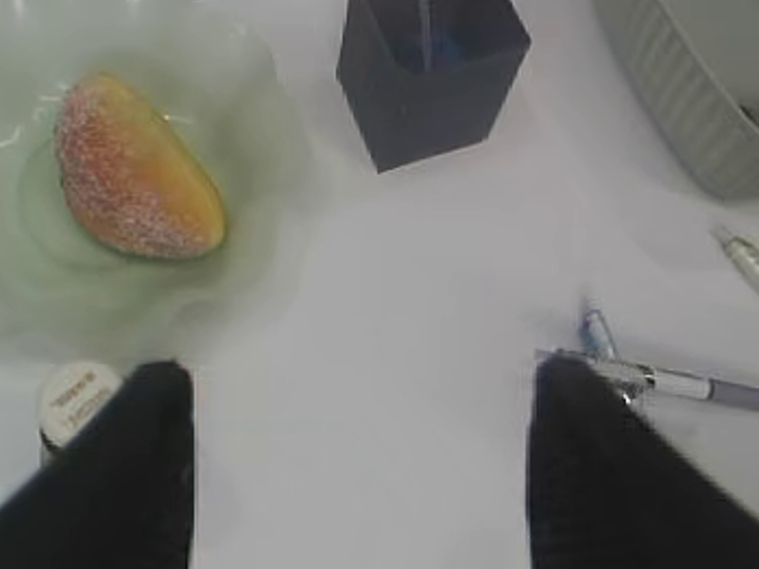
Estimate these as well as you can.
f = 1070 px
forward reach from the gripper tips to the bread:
399 mm.
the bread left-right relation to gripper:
Left.
